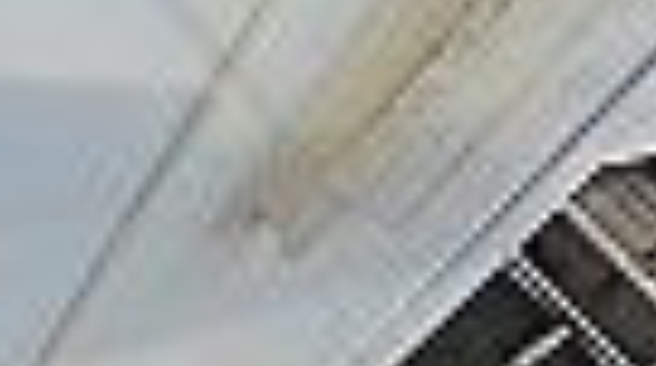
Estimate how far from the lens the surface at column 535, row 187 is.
~0.661 m.

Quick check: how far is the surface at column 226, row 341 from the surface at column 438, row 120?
~0.209 m.

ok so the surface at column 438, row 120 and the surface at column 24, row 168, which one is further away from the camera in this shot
The surface at column 438, row 120.

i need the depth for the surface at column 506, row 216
~0.678 m.

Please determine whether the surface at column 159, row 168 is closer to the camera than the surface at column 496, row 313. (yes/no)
Yes.

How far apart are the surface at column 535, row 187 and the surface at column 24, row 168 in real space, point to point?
~0.474 m.

